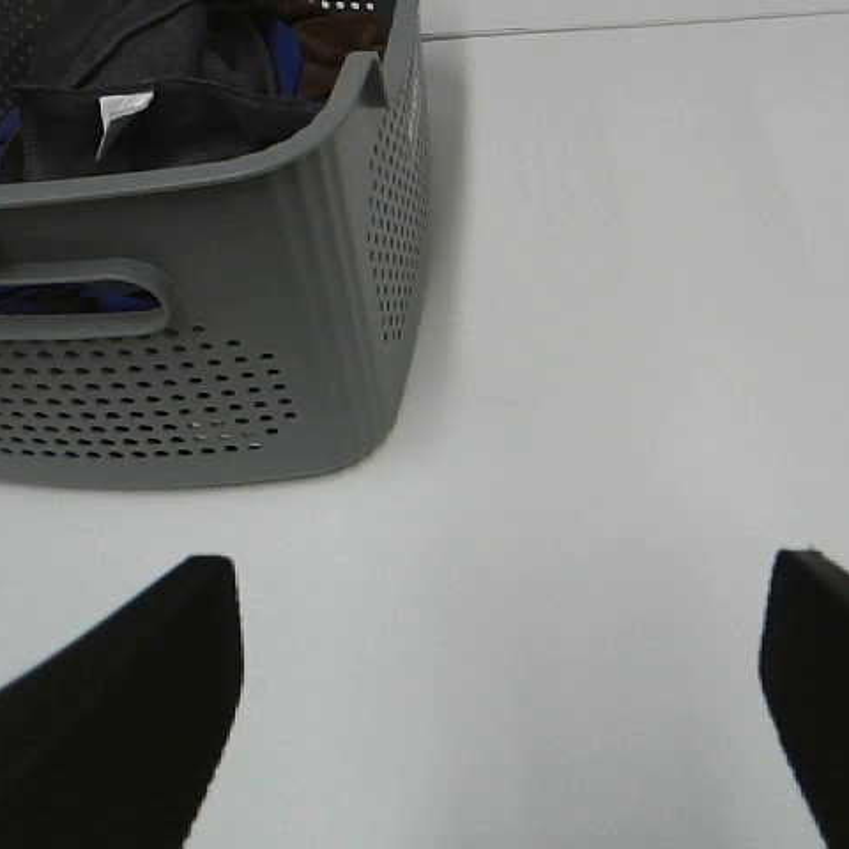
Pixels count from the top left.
How should the TCP move, along its own three axes, to reach the towel at (x=170, y=108) in centimetres? -> From the current fingertip position, the towel at (x=170, y=108) is reached by moving 15.6 cm left, 4.7 cm up and 35.1 cm forward.
Forward gap along the approach axis between gripper tips and the small white tag at (x=119, y=115) in centimetres? -> Along the tool axis, the small white tag at (x=119, y=115) sits beyond the tool tip by 33.1 cm.
The small white tag at (x=119, y=115): lateral and vertical shift needed to align the TCP in centimetres? -> The in-plane displacement between the gripper axis and the small white tag at (x=119, y=115) amounts to 17.3 cm left and 4.4 cm up.
Where is the grey perforated basket at (x=204, y=390) left-right relative to the gripper fingers, and how far in centimetres? -> The left/right displacement of the grey perforated basket at (x=204, y=390) relative to the tool tip is 11.8 cm left.
tcp to the grey perforated basket at (x=204, y=390) along the approach axis, how far
Answer in centimetres. -> The remaining forward travel before the fingers are even with the grey perforated basket at (x=204, y=390) is 23.6 cm.
